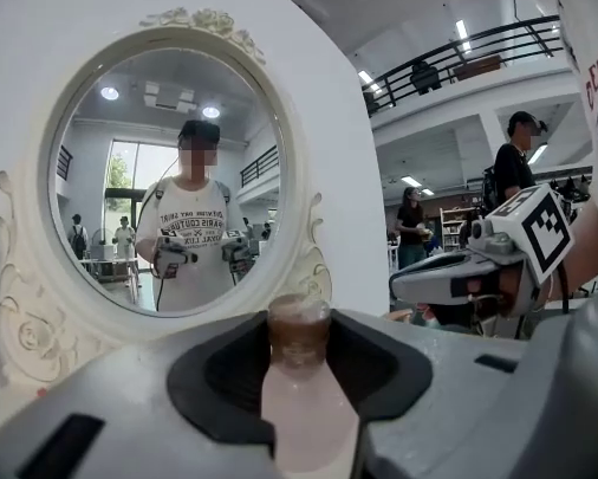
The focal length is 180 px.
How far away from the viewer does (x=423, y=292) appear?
0.154 metres

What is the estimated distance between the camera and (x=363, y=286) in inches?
24.26

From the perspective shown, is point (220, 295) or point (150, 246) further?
point (220, 295)

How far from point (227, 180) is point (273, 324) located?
1.058 ft

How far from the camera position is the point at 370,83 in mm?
2611

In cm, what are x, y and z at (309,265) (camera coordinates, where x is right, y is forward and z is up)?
(2.4, 41.7, -6.1)

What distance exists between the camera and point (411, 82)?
220.4cm

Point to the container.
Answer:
[300,396]

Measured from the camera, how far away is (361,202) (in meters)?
0.628

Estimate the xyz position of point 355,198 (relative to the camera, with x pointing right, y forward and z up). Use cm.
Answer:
(19.5, 59.3, 14.2)

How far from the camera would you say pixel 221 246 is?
0.323 m

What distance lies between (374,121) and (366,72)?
2.551 m

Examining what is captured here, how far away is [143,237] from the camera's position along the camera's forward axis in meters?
0.240

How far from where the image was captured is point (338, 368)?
8.5 cm

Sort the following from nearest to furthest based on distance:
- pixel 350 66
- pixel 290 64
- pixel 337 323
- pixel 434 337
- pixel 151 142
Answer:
pixel 434 337
pixel 337 323
pixel 151 142
pixel 290 64
pixel 350 66

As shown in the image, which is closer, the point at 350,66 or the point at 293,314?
the point at 293,314

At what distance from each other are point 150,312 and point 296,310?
0.291 m

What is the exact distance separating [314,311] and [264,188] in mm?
332
